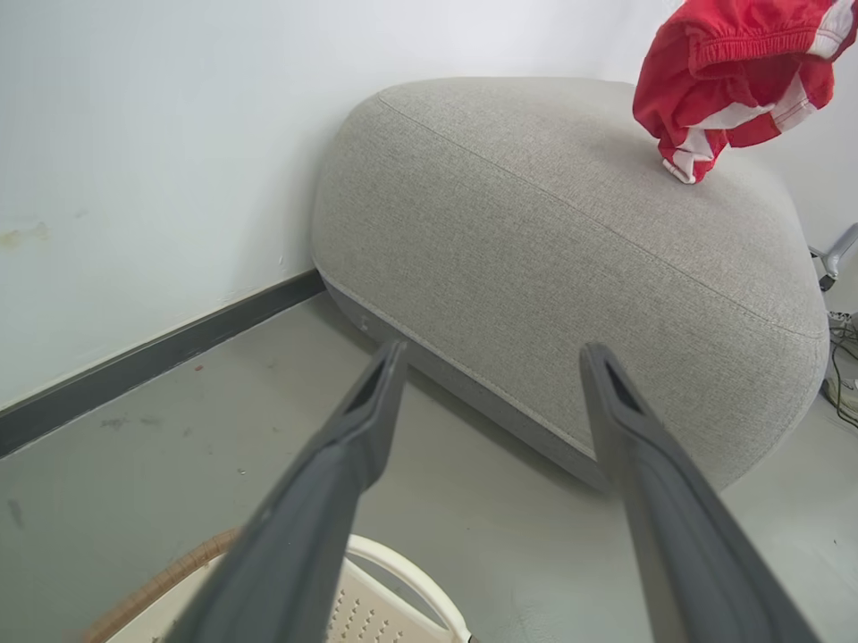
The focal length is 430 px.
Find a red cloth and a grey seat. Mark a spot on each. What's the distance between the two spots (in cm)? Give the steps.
Red cloth: at (735, 81), depth ≈ 37.0 cm
Grey seat: at (516, 244), depth ≈ 40.3 cm
Gap across the image ≈ 23.5 cm
Depth gap = 40.3 − 37.0 = 3.3 cm
Distance = √(gap across the image² + depth gap²) = √(23.5² + 3.3²) = 23.7 cm
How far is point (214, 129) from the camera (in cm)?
37.9
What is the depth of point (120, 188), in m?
0.339
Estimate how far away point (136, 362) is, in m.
0.438
